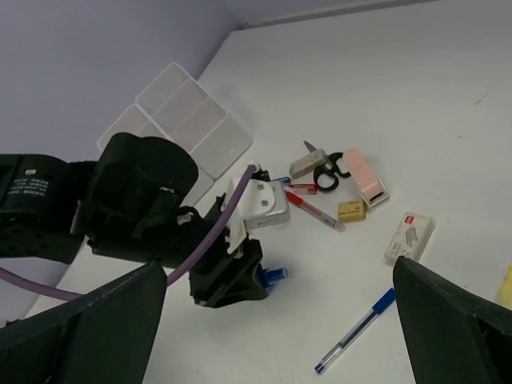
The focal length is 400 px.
1. Which side of the image has the pink eraser in it, right or left?
right
2. From the camera's view, to sweep the pink eraser away from the gripper, do you sweep to the right?
yes
